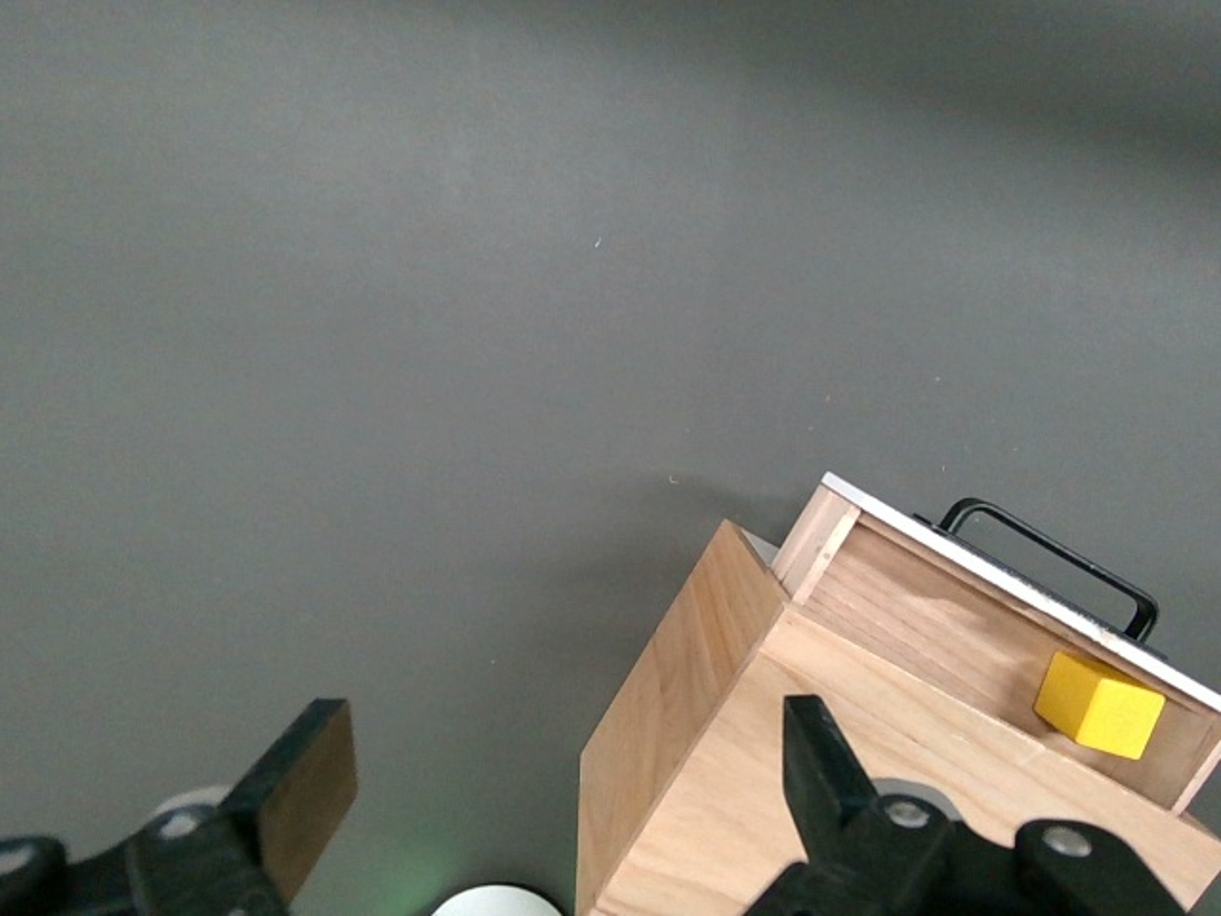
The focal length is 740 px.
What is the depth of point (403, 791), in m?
0.68
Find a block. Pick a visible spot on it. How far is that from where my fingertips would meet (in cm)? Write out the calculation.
Where the fingertips would meet: at (570, 745), depth ≈ 16.4 cm
Block: at (1099, 703), depth ≈ 48.5 cm
Ahead = object depth − fingertip depth = 48.5 − 16.4 = 32.1 cm
Right of the fingertips ≈ 33.1 cm
Down from the fingertips ≈ 9.5 cm
Total distance = √(ahead² + right² + down²) = √(32.1² + 33.1² + 9.5²) = 47.1 cm
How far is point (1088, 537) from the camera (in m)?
0.65
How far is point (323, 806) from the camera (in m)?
0.14
